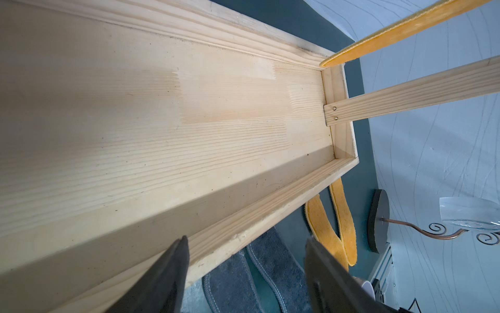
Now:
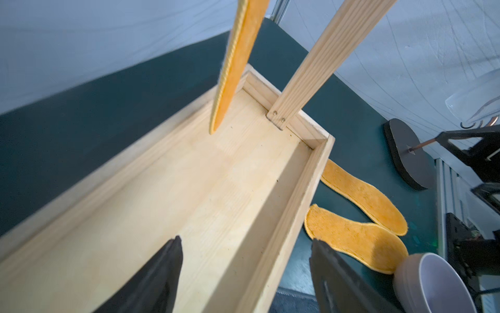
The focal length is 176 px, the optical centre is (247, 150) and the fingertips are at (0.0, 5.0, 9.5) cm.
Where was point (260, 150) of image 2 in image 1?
[308, 123]
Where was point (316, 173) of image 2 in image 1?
[333, 175]
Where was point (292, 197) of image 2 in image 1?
[309, 175]
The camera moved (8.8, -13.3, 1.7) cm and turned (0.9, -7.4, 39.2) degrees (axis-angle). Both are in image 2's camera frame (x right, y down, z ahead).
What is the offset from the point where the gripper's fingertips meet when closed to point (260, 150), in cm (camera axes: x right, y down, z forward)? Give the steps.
Same point in image 1: (308, 123)
Lens distortion: small
Without the rotation = (308, 123) rotated by (-0.9, 7.4, -39.2) degrees = (301, 83)
Disparity in y = 83 − 150 = -67 px
Pixels from centre = 83 − 150 = -67 px
Depth = (focal length × move down − pixels from centre × move ahead) ÷ disparity = (176 × (-13.3) − (-67) × 1.7) ÷ (-67) = (-2340.8 − (-113.9)) ÷ (-67) = -2226.9 ÷ (-67) = 33.2 cm
Right of the camera = (x − centre x) × depth ÷ focal length = (260 − 247) × 33.2 ÷ 176 = 2.5 cm
Down from the camera = (y − centre y) × depth ÷ focal length = (150 − 150) × 33.2 ÷ 176 = 0.0 cm
Offset = (right, down, depth) − fingertips = (2.5, 0.0, 33.2) − (0.0, 5.0, 9.5) = (2.5, -5.0, 23.7) cm
Would closing now pinch that exact spot? no
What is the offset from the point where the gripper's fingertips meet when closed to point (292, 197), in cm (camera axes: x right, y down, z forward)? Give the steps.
Same point in image 1: (309, 175)
Lens distortion: small
Without the rotation = (309, 175) rotated by (-0.9, 7.4, -39.2) degrees = (337, 124)
Disparity in y = 124 − 197 = -73 px
Pixels from centre = 124 − 150 = -26 px
Depth = (focal length × move down − pixels from centre × move ahead) ÷ disparity = (176 × (-13.3) − (-26) × 1.7) ÷ (-73) = (-2340.8 − (-44.2)) ÷ (-73) = -2296.6 ÷ (-73) = 31.5 cm
Right of the camera ≈ 8.0 cm
Down from the camera ≈ 7.8 cm
Offset = (right, down, depth) − fingertips = (8.0, 7.8, 31.5) − (0.0, 5.0, 9.5) = (8.0, 2.8, 22.0) cm
Would closing now pinch that exact spot? no
